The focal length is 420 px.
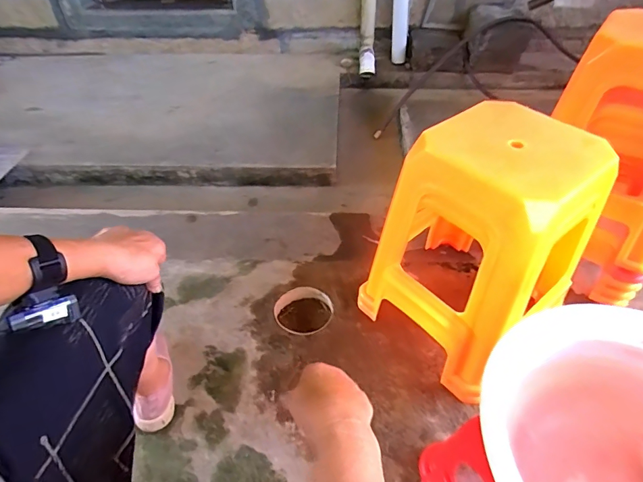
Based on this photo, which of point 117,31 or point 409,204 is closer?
point 409,204

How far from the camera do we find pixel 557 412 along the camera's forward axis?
57.8 centimetres

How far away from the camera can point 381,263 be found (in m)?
0.956

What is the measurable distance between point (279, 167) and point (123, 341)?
1.143m

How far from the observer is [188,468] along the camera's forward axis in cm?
83.2

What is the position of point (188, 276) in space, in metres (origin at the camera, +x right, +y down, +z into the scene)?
(-0.380, 0.102, 1.188)

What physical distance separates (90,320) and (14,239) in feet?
0.442

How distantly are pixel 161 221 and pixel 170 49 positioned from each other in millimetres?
1393

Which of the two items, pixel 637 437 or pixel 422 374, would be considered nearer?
pixel 637 437

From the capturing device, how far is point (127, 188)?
1670 millimetres

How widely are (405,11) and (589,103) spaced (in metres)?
1.553

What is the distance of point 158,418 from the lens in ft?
2.858

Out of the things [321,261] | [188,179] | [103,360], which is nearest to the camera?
[103,360]

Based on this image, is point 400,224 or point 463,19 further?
point 463,19

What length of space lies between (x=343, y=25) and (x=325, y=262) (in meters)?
1.640

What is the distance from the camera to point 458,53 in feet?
6.468

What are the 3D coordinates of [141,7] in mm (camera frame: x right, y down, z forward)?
(-911, -1182, 2101)

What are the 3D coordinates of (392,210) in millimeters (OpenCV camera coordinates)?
(148, -62, 863)

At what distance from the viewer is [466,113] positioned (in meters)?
0.836

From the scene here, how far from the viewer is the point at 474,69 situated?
7.059ft

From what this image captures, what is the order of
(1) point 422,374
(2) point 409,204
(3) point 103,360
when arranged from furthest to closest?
(1) point 422,374, (2) point 409,204, (3) point 103,360

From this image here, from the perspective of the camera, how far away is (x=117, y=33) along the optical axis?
221.1cm

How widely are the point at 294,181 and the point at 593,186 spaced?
1100 mm
